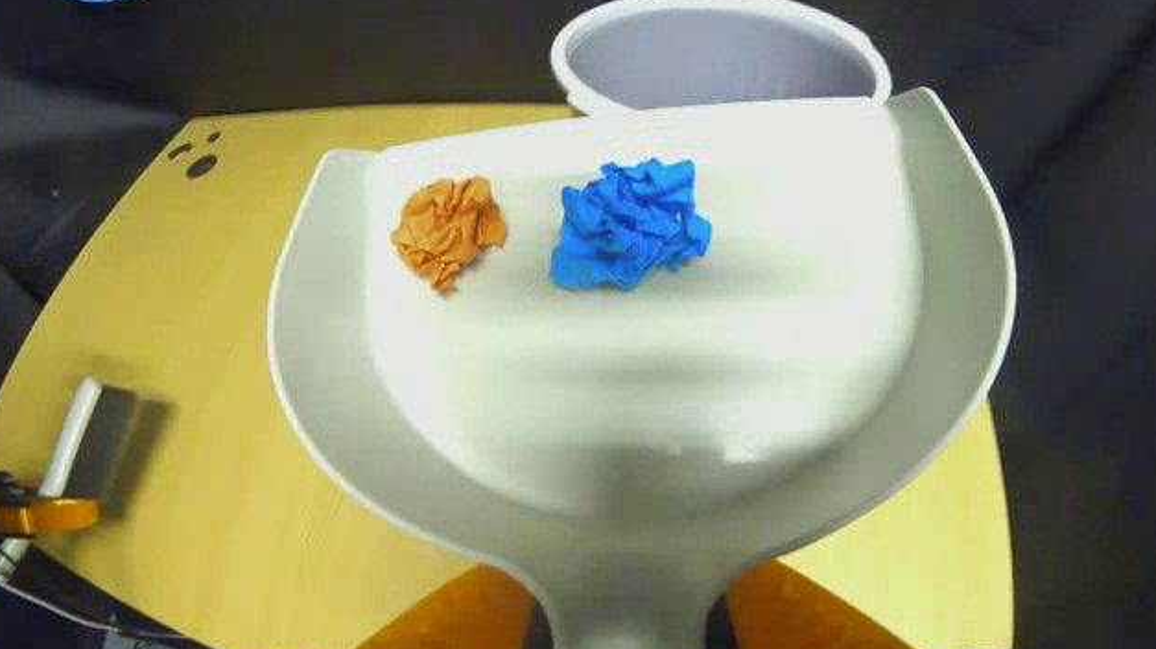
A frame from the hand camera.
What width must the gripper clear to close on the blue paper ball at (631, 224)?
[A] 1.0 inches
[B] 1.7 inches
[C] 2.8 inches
B
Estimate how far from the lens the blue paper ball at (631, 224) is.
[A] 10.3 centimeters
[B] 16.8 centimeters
B
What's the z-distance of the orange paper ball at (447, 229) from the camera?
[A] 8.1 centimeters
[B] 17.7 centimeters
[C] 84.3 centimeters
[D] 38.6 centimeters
B
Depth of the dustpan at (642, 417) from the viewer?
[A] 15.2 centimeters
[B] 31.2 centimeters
A
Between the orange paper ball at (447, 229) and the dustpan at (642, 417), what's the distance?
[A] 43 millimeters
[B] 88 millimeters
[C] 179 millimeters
B
